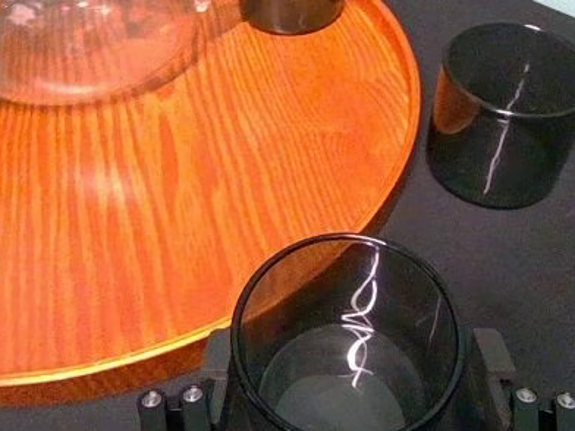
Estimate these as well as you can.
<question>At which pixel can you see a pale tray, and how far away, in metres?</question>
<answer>not in this picture</answer>
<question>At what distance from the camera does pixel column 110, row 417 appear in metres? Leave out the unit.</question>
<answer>0.211</answer>
